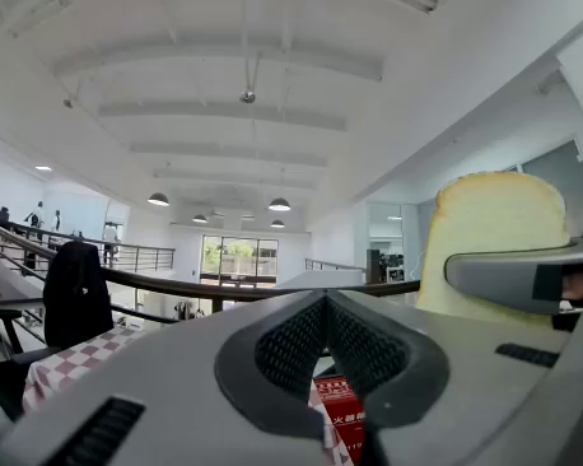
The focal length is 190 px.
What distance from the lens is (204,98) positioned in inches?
112.25

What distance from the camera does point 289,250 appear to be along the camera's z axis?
6.534 metres

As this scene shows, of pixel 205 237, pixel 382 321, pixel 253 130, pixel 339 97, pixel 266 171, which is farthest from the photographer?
pixel 205 237

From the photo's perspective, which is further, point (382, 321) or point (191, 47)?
point (191, 47)

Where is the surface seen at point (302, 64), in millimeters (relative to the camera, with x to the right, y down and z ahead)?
(59, -2060, 1823)

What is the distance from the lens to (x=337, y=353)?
98mm

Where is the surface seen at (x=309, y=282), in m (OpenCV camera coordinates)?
(0.226, 0.632, 2.468)

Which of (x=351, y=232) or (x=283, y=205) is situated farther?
(x=283, y=205)

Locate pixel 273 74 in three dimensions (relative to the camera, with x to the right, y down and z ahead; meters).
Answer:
(-0.361, -2.311, 2.282)

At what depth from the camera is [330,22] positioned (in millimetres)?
1343

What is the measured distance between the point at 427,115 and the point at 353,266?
2800mm

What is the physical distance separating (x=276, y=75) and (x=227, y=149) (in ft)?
8.173

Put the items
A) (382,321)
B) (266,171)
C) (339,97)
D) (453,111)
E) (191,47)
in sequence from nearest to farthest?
(382,321), (453,111), (191,47), (339,97), (266,171)

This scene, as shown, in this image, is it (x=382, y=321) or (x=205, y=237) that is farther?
(x=205, y=237)

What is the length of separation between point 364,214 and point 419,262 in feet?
5.662

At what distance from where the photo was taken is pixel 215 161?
4.675 metres

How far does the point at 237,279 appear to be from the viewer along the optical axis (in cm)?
645.8

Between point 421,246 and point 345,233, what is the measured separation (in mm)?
1834

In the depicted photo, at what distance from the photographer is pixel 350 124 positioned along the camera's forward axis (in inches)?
123.94

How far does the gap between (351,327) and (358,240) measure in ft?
12.088

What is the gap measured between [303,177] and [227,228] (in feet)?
10.232

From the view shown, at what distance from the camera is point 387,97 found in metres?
1.905

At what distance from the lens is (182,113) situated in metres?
3.055
